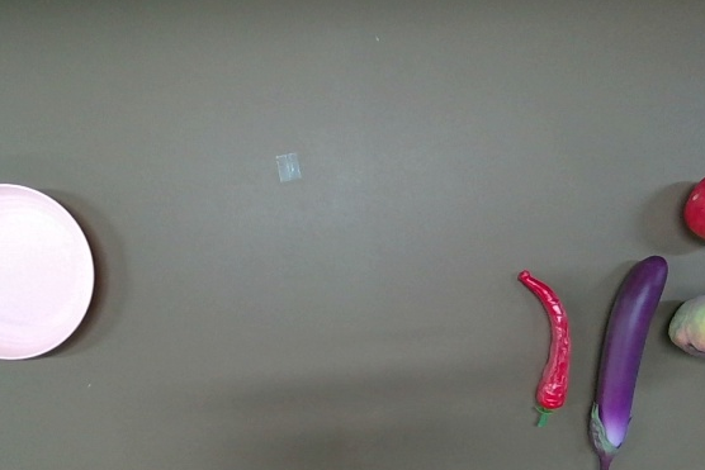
For someone standing behind the camera and looking the same way, is the purple eggplant to their left or right?
1) right 2) left
Answer:
1
Which way should the gripper drift, left or right, to bump into the pale yellow-green fruit seen at (700, 322)?
1) right 2) left
Answer:
1
One person says the pale yellow-green fruit seen at (700, 322) is left of the red chili seen at (550, 392) in the camera view; another says right. Which word did the correct person use: left or right?
1) right 2) left
Answer:
1
